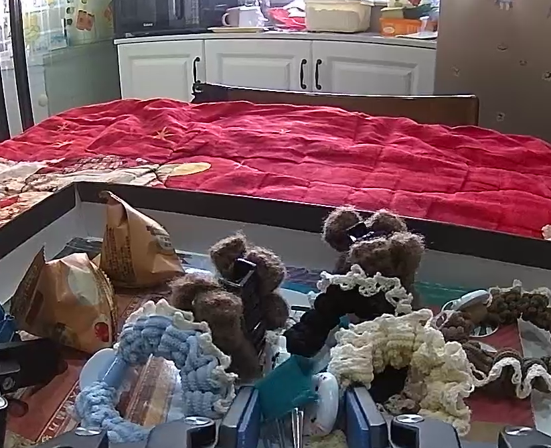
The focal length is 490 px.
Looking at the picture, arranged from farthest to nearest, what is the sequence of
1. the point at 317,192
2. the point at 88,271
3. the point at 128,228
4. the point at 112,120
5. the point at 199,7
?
the point at 199,7, the point at 112,120, the point at 317,192, the point at 128,228, the point at 88,271

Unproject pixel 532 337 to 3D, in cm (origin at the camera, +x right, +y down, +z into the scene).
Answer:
(12.0, 5.1, 20.7)

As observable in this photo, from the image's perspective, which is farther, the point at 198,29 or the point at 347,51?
the point at 198,29

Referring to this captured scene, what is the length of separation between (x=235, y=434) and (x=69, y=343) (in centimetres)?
13.5

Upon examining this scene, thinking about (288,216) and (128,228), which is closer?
(128,228)

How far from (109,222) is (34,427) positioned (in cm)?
10.7

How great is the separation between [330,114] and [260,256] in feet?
1.27

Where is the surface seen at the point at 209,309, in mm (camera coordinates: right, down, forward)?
(-23, 30, 173)

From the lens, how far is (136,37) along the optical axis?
6.487ft

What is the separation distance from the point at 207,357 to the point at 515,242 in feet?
0.54

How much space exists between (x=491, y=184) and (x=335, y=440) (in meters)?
0.32

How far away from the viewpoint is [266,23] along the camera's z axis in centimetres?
190.9

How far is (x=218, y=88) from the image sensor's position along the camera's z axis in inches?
31.41

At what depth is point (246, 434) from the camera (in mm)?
97

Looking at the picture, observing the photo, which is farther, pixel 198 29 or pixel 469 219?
pixel 198 29

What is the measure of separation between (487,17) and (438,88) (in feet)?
0.81

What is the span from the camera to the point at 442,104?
0.69 m

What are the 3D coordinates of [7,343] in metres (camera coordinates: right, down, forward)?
(-0.102, 0.042, 0.165)

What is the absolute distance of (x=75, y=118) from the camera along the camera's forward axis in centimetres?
63.3

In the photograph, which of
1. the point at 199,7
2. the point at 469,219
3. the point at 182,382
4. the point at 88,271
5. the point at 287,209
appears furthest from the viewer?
the point at 199,7

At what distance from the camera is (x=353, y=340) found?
16.9cm

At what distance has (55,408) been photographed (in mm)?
178

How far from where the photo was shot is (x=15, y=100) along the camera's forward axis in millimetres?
1748
